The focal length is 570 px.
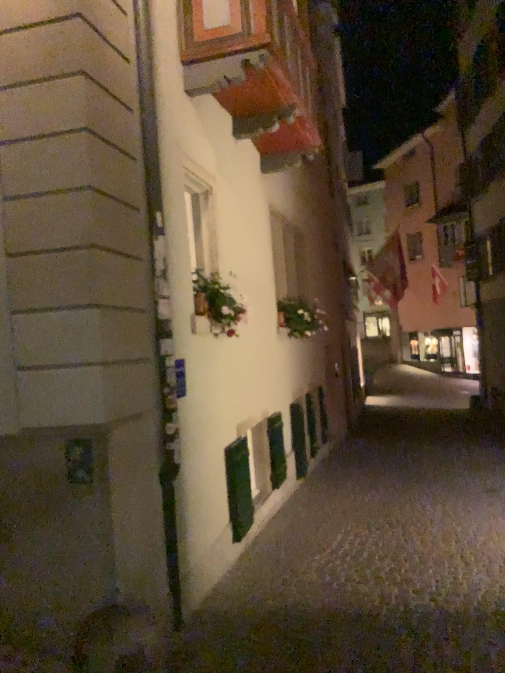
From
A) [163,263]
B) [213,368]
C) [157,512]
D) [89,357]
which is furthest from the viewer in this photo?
[213,368]

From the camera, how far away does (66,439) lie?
306 centimetres

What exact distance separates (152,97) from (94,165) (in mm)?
1168

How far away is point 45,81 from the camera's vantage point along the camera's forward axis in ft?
10.2

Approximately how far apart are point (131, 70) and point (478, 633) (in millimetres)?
4120

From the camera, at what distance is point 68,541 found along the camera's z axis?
9.96 ft

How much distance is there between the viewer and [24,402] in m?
3.16

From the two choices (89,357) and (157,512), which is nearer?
(89,357)

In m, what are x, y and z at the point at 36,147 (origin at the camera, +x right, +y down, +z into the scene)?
(-1.19, -1.01, 3.14)

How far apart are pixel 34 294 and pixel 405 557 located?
3.58 metres

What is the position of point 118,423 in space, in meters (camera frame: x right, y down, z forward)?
(-0.77, 0.55, 3.28)

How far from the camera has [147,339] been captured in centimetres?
354

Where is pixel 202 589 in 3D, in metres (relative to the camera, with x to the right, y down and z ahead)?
(-0.36, 1.94, 4.23)

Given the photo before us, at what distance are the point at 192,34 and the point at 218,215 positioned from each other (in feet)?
4.74

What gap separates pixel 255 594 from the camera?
4105 mm

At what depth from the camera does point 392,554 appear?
475 centimetres

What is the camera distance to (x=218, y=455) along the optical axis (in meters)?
4.93

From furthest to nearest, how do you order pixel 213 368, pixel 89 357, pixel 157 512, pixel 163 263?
pixel 213 368 → pixel 163 263 → pixel 157 512 → pixel 89 357

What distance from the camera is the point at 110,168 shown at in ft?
10.5

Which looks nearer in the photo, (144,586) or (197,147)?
(144,586)

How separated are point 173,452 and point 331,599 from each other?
1.54 metres

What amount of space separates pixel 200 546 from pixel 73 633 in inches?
61.9
